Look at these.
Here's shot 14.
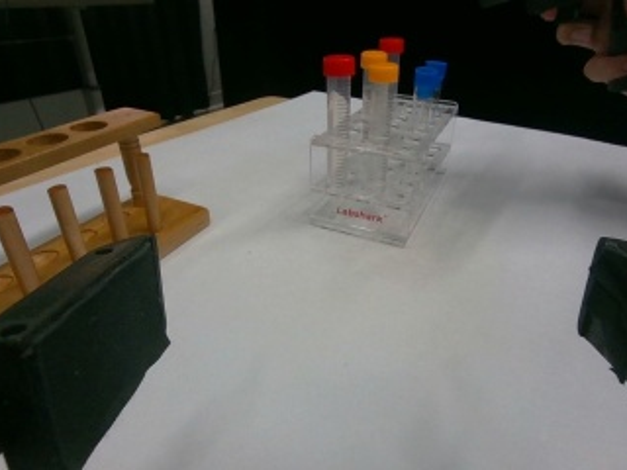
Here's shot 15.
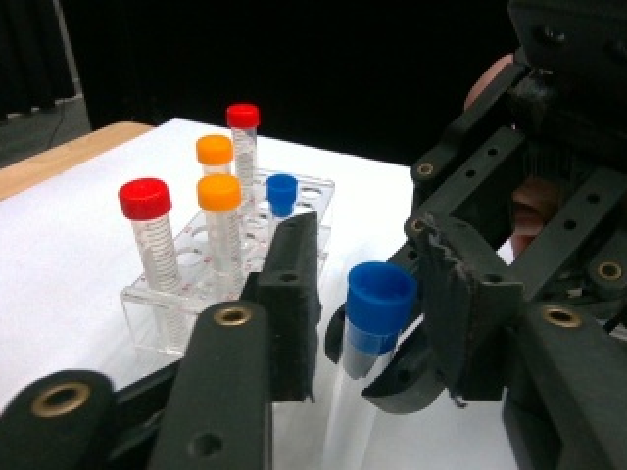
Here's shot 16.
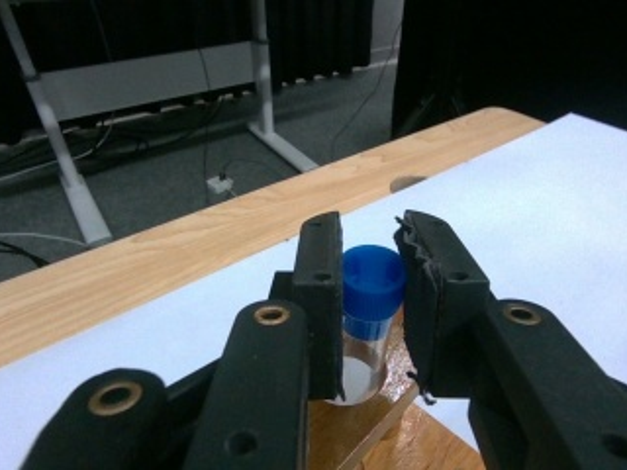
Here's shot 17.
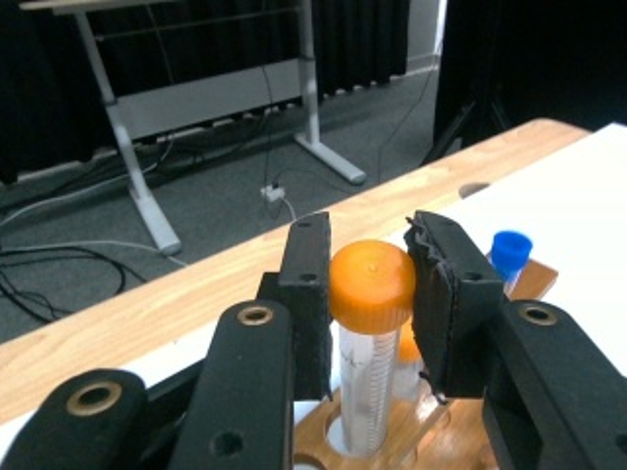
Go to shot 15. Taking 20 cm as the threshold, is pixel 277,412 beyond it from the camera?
Yes
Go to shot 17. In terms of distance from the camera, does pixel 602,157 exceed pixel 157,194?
No
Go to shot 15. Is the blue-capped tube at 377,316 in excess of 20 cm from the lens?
No
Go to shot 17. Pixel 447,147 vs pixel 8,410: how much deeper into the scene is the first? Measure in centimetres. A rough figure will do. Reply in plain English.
Estimated 127 cm.
